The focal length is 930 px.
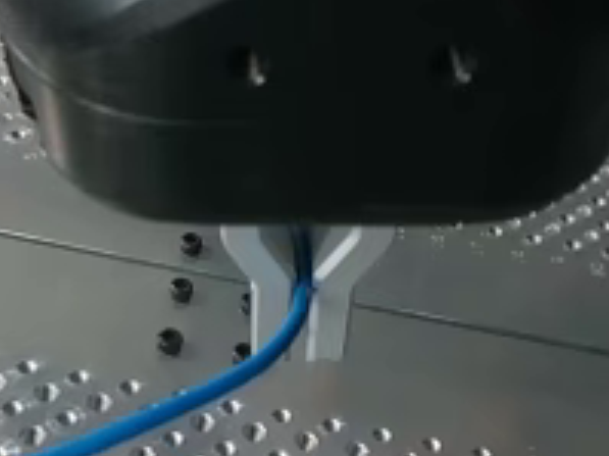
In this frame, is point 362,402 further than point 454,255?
No

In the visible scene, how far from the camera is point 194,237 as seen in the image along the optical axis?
41.4cm

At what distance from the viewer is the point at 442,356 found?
15.72 inches

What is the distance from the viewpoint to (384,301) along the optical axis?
41.7 centimetres

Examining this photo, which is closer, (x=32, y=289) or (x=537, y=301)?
(x=32, y=289)

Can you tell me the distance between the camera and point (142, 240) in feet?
1.350

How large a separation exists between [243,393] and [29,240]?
11.9cm

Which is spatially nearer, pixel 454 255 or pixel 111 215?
pixel 111 215

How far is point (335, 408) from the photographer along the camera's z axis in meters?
0.365

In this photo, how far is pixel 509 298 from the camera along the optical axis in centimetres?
43.7

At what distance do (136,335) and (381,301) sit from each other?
0.370 ft

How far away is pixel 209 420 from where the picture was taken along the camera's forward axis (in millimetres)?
348

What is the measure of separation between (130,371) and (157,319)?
0.102ft

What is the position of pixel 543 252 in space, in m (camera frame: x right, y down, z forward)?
(0.116, 0.012, 0.467)

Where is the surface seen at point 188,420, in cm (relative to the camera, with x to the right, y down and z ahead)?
(-4.4, 7.3, 34.4)

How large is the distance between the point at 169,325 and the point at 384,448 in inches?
3.90

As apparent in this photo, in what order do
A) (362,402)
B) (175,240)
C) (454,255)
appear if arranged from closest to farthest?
1. (362,402)
2. (175,240)
3. (454,255)

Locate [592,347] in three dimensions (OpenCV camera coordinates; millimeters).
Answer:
(128, 54, 425)

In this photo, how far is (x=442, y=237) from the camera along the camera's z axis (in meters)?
0.460

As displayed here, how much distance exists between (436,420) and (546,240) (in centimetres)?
14.3

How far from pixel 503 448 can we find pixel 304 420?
3.15 inches

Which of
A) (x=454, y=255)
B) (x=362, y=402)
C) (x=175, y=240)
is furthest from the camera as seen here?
(x=454, y=255)

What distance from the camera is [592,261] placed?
47.0 cm
